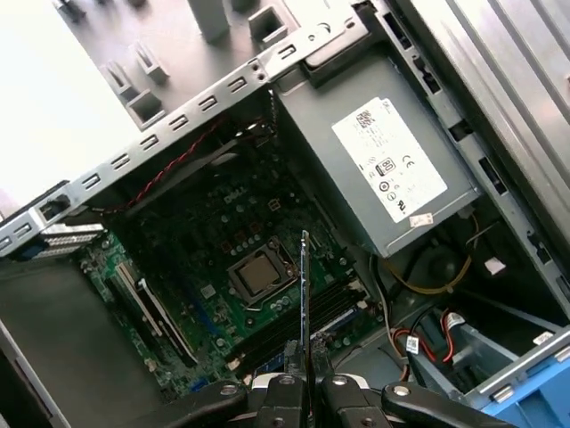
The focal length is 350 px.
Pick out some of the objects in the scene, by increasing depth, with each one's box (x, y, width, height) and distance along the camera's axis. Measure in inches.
blue plastic part: [482, 357, 88, 71], 8.9 in
gray power supply: [280, 54, 198, 203], 9.3 in
blue plastic part: [20, 245, 27, 15], 9.9 in
yellow cable: [382, 215, 97, 80], 13.3 in
blue plastic part: [255, 353, 29, 22], 14.3 in
blue plastic part: [190, 378, 18, 14], 14.5 in
black RAM slot: [226, 284, 137, 92], 14.6 in
computer processor: [228, 236, 70, 70], 14.6 in
black RAM slot: [103, 277, 63, 86], 14.7 in
green motherboard: [79, 141, 300, 258], 14.9 in

